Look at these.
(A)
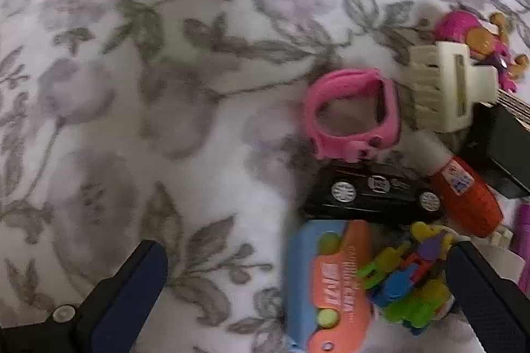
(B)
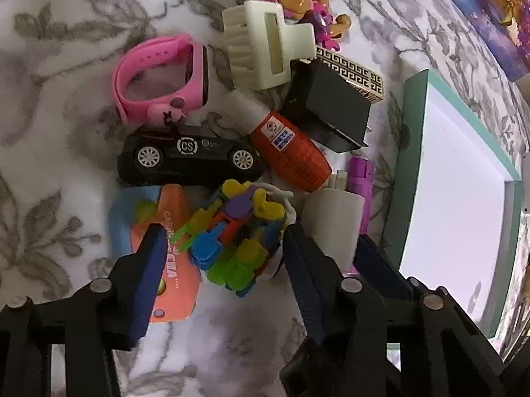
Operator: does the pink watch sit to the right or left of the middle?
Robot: left
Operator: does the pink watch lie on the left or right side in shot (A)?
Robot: right
